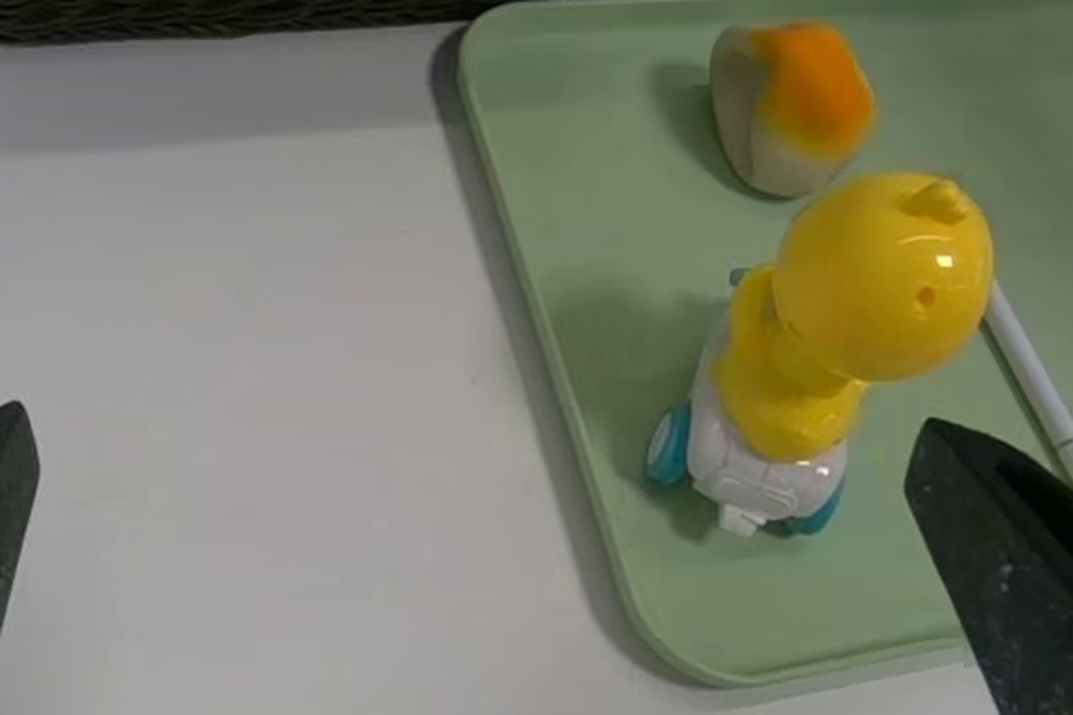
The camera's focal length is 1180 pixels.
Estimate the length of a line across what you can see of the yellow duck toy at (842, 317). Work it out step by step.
Physical span ≈ 11.0 cm
Opposite edges: (705, 495), (948, 180)
Apparent span = √((948 - 705)² + (495 - 180)²) = 398 px
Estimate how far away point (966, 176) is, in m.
0.454
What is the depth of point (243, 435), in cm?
36.2
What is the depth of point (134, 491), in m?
0.349
